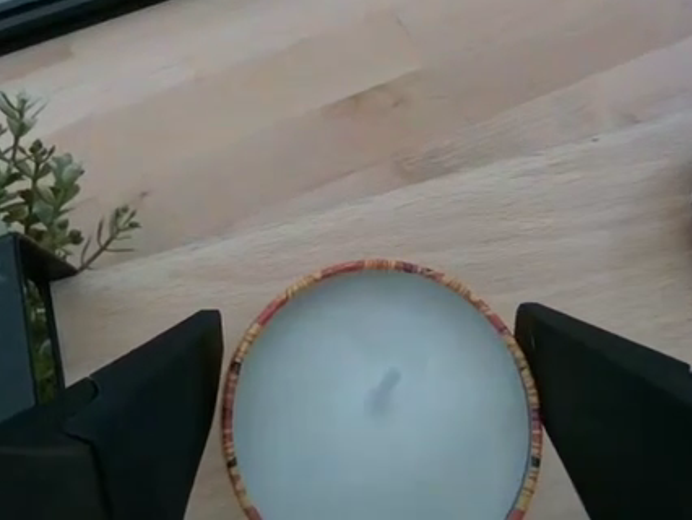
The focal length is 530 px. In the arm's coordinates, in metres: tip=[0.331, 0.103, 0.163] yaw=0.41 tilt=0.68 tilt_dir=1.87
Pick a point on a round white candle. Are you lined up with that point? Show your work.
Round white candle: pixel (382, 403)
Spot straight below the gripper: (364, 324)
Error right in the image: about 0.003 m
Error up in the image: about -0.016 m
Image right, in the arm's axes = (cos(yaw), sin(yaw)) = (cos(0.41), sin(0.41)) = (0.917, 0.399)
Image up, in the arm's axes = (-sin(yaw), cos(yaw)) = (-0.399, 0.917)
Move = error right * image right + error up * image up = 0.003 * (0.917, 0.399) + (-0.016) * (-0.399, 0.917) = (0.009, -0.013) m
Goal = tip + move = (0.331, 0.103) + (0.009, -0.013) = (0.340, 0.090) m
Distance to move = sqrt(0.009^2 + (-0.013)^2) = 0.016 m
Lined up (within 0.02 m)? 0.016 < 0.02, so yes
